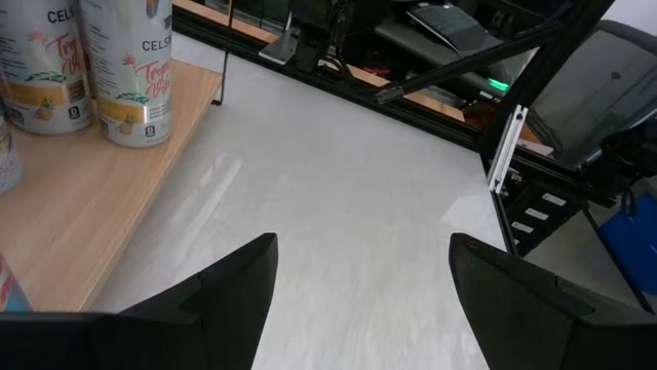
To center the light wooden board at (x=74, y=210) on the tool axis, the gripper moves 193 millimetres to the left and 38 millimetres down.
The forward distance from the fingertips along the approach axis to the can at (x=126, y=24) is 147 millimetres.
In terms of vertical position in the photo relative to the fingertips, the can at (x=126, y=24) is further up.
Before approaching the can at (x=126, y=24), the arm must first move 148 millimetres to the left and 84 millimetres up.
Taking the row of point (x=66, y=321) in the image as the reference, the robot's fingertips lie above it.
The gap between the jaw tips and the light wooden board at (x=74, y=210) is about 228 millimetres.
